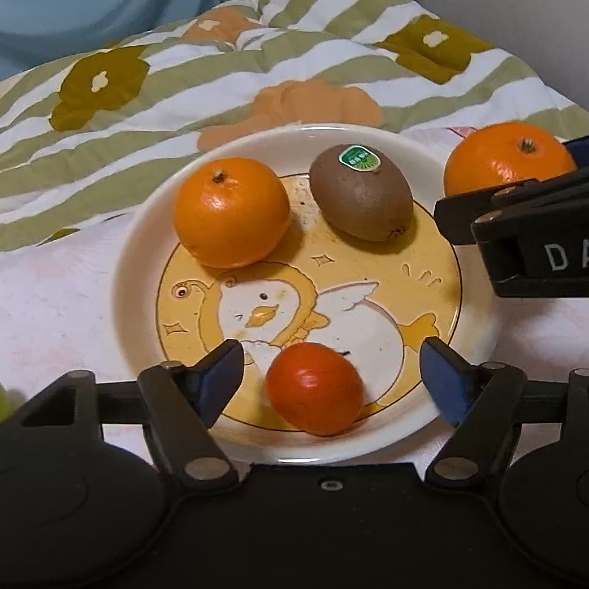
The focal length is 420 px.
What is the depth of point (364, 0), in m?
0.85
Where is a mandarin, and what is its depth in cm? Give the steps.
Pixel: (233, 212)
Opposite edges: (178, 237), (284, 188)
Size in the image = sqrt((284 - 178)^2 + (237 - 188)^2) = 117 px
Real size ≈ 5.9 cm
Distance from the camera = focal length * real size / size in the image = 420 * 5.9 / 117 = 21.2 cm
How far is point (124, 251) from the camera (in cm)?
20.8
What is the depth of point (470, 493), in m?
0.06
